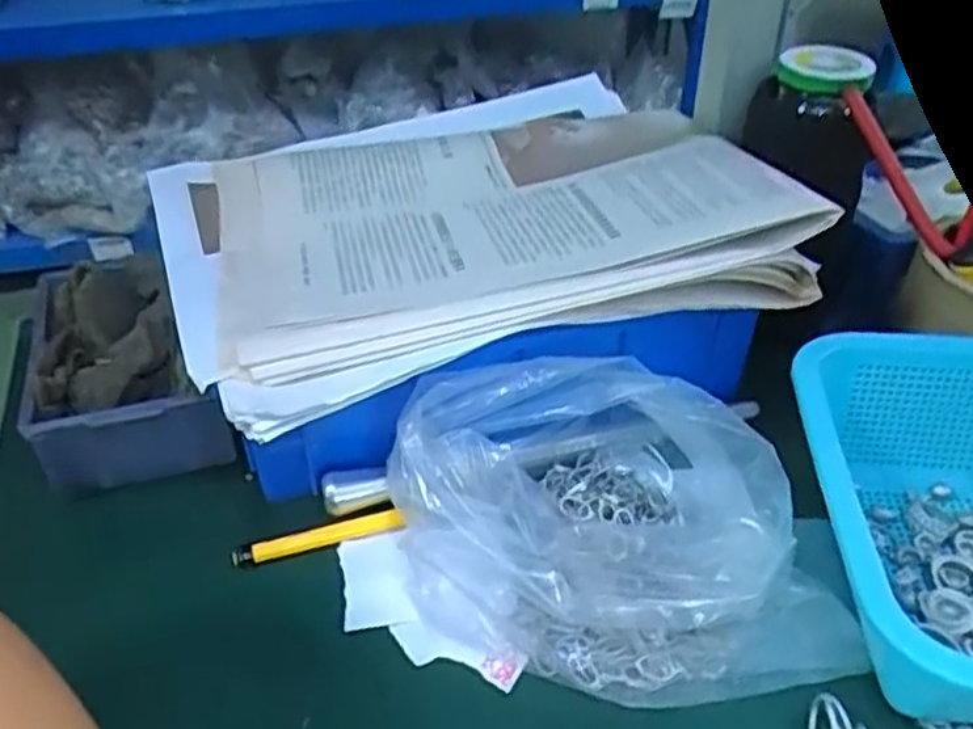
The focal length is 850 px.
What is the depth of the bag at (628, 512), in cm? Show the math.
Endpoints: (418, 609), (850, 612)
Real span ≈ 18.8 cm
Span in the image = sqrt((850 - 418)^2 + (612 - 609)^2) = 432 px
Distance = focal length * real span / span in the image = 850 * 18.8 / 432 = 37.0 cm
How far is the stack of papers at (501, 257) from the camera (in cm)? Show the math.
Endpoints: (178, 336), (842, 208)
Real span ≈ 35.3 cm
Span in the image = sqrt((842 - 178)^2 + (336 - 208)^2) = 676 px
Distance = focal length * real span / span in the image = 850 * 35.3 / 676 = 44.4 cm
